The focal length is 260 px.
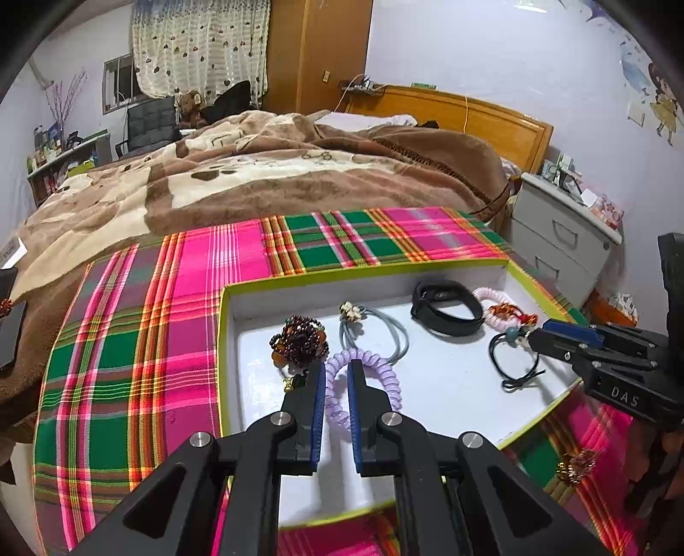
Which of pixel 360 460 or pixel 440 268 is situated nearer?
pixel 360 460

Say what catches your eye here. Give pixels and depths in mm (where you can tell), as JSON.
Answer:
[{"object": "gold-red trinket", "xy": [577, 466]}, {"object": "dark bead bracelet", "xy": [299, 338]}, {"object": "plaid cloth", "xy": [171, 300], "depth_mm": 198}, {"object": "brown blanket", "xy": [257, 180], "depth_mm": 560}, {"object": "teal bead", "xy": [513, 359], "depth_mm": 183}, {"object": "purple coil hair tie", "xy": [385, 377]}]

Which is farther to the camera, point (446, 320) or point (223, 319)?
point (446, 320)

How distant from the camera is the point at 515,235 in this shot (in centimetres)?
73.8

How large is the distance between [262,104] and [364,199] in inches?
86.84

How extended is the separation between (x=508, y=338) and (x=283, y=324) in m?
0.19

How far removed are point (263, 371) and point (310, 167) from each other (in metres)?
0.66

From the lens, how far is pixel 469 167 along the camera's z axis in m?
0.70

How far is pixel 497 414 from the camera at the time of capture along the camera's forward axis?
146 millimetres

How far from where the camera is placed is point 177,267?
0.23 metres

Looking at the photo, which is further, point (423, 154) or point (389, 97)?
point (389, 97)

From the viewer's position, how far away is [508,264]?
9.60 inches

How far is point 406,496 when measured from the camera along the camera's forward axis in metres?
0.05

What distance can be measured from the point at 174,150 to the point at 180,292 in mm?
982

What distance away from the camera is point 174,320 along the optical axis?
182mm

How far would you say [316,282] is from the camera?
192mm

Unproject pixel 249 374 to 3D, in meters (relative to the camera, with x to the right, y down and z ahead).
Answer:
(-0.058, 0.049, 0.159)

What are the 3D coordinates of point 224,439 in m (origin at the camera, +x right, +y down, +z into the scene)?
(-0.037, 0.046, 0.071)
